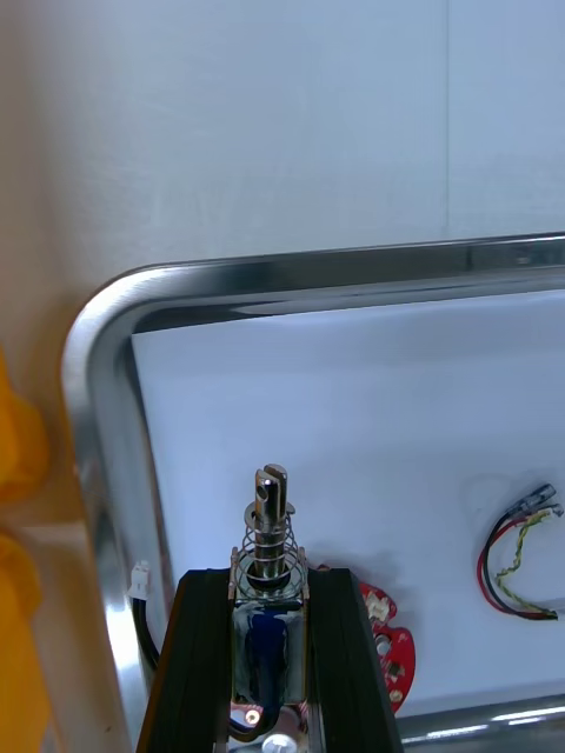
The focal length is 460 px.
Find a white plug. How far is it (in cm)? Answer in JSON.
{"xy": [143, 581], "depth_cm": 18.4}
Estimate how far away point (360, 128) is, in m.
0.174
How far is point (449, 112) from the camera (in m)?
0.175
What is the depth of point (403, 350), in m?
0.191
